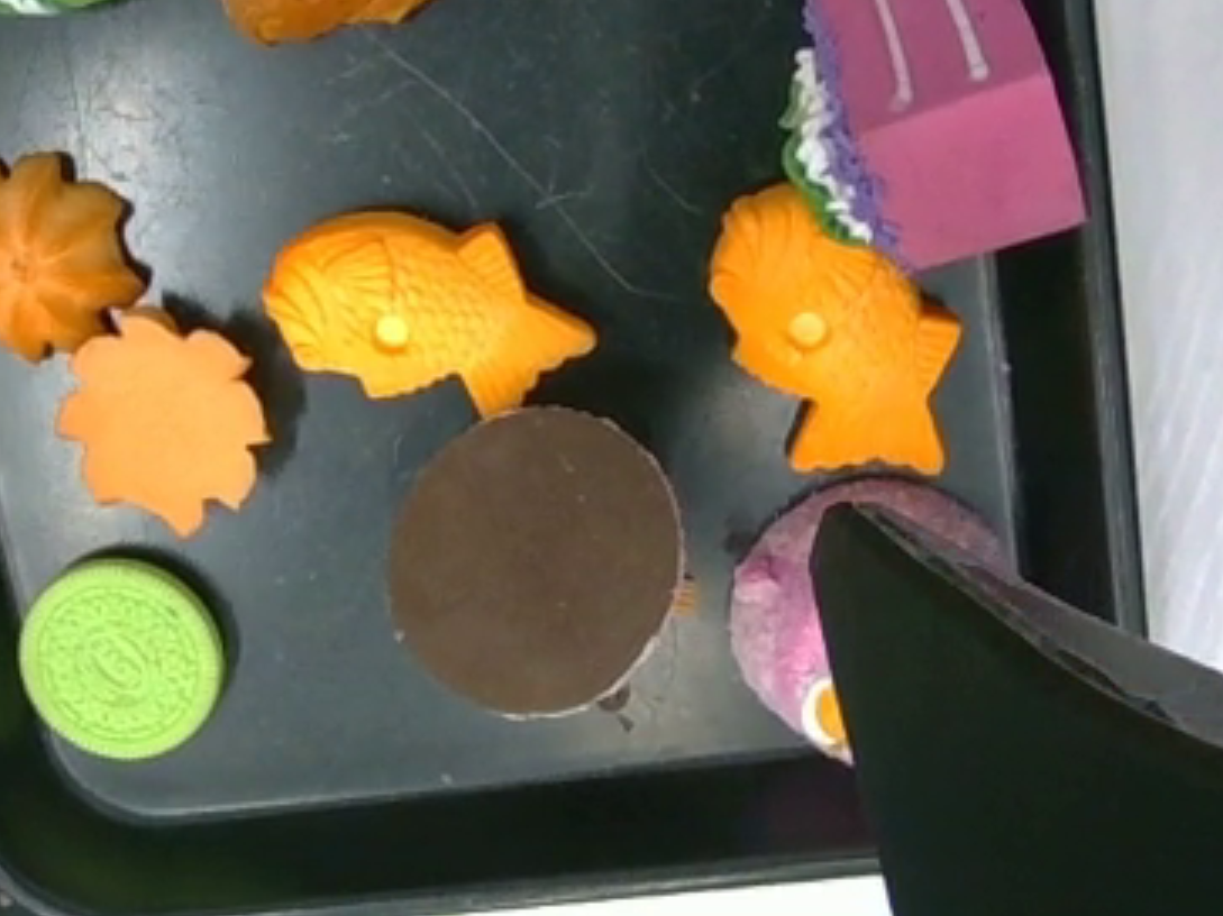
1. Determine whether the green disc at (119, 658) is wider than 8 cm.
no
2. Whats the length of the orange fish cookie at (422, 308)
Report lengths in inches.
2.5 in
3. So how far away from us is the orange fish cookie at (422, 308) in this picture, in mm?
278 mm
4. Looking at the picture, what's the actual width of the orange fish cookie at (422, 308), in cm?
3.3 cm
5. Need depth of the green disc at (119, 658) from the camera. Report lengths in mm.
309 mm
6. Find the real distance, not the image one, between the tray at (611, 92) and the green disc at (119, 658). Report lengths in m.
0.155 m
